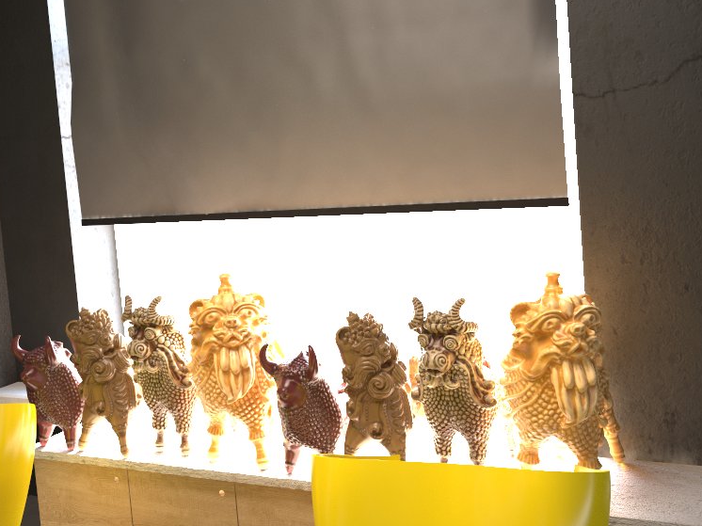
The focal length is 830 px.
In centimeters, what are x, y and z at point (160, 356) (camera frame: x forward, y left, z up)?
(286, 64, -31)

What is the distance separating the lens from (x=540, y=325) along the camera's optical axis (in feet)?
7.15

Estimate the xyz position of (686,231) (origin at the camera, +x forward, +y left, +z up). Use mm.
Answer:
(2445, -994, 92)

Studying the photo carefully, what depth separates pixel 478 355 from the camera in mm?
2440

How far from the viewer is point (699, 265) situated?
244 centimetres

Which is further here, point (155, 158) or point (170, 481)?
point (155, 158)

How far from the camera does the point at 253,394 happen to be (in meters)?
2.74

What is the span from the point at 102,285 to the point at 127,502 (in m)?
1.25

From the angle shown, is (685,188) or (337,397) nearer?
(685,188)

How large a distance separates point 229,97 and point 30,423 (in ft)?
4.71

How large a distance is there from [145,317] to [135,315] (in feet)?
0.13

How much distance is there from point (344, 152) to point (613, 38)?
43.1 inches

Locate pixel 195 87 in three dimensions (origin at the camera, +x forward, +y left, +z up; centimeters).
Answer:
(336, 63, 72)

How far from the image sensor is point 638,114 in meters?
2.45

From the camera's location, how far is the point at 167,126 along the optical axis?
3443 millimetres

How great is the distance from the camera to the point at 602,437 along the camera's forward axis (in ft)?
7.62

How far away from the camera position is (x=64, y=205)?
3798mm

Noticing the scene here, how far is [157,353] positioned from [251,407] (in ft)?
1.27

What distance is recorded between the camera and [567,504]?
5.38 feet

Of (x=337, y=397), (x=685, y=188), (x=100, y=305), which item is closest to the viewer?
(x=685, y=188)

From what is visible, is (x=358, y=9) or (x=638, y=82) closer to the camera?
(x=638, y=82)

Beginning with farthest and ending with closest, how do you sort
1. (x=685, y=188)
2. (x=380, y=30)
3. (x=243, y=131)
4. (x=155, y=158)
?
1. (x=155, y=158)
2. (x=243, y=131)
3. (x=380, y=30)
4. (x=685, y=188)

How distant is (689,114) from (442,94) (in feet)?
2.85
